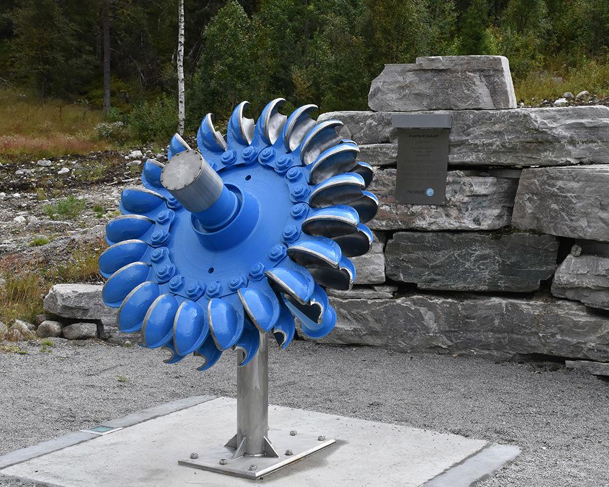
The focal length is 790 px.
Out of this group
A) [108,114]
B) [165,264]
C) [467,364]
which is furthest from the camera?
[108,114]

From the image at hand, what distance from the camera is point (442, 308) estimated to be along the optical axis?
602cm

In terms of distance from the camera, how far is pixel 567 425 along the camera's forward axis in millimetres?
4621

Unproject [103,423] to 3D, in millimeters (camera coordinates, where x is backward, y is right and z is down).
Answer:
(-4586, -1158, 1039)

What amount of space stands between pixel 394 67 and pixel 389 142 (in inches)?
22.4

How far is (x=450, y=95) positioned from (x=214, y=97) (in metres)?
15.3

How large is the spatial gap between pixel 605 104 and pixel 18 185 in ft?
32.8

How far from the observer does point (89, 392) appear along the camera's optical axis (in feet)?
17.5

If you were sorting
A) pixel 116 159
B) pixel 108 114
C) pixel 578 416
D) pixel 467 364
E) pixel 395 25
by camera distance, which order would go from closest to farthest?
1. pixel 578 416
2. pixel 467 364
3. pixel 395 25
4. pixel 116 159
5. pixel 108 114

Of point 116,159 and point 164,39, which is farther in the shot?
point 164,39

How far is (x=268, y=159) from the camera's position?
11.9ft

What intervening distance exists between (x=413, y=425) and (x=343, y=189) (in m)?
1.88

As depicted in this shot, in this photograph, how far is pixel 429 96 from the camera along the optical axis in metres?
5.97

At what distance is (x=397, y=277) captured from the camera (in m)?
6.18

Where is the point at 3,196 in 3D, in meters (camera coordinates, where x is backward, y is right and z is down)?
(-13.35, -5.06, -0.78)

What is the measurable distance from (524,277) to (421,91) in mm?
1580

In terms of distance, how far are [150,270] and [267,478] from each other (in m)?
1.07

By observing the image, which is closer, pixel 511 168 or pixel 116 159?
pixel 511 168

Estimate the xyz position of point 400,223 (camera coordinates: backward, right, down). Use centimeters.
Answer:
(-611, 74, -15)

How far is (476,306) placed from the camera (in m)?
5.93

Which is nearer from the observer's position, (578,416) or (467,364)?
(578,416)

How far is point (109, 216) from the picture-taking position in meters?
10.4

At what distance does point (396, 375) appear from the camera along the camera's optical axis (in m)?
5.66
